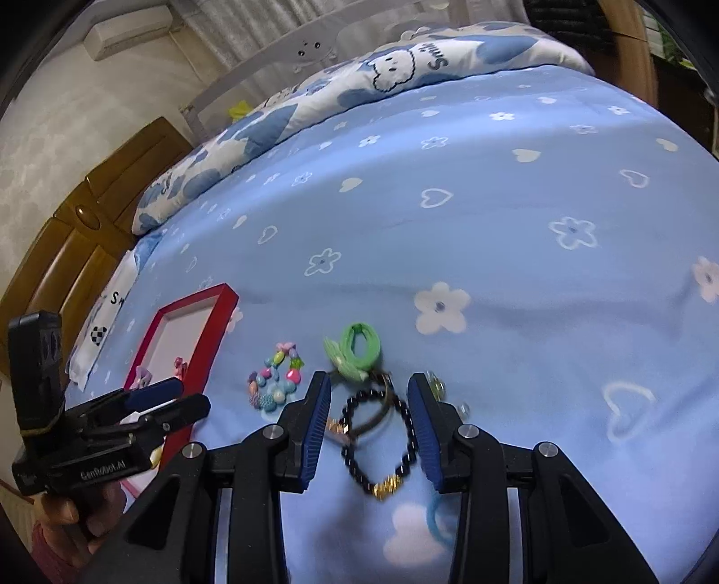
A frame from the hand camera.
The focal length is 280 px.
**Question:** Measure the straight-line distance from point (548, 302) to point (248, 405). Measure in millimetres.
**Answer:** Approximately 251 mm.

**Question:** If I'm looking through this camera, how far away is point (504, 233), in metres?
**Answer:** Approximately 0.209 m.

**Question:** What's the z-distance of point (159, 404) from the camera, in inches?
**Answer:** Approximately 7.2 in.

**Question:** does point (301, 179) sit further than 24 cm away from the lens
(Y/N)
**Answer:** Y.

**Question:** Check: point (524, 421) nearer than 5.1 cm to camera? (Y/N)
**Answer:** N.

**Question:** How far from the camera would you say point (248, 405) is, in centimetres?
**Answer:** Approximately 21.8 cm.

